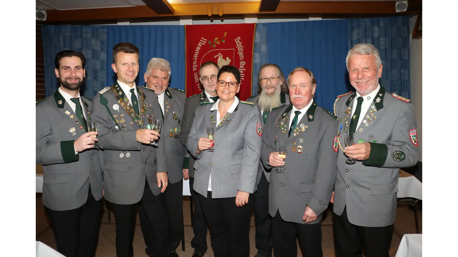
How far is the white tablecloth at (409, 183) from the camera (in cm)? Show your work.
Edge pixels: (401, 170), (401, 197)
Real span ≈ 29.1 cm
Span in pixels = 197 − 170 = 27 px
Focal length ≈ 300 px
Distance from the camera = focal length × real span / span in pixels = 300 × 29.1 / 27 = 323.3 cm
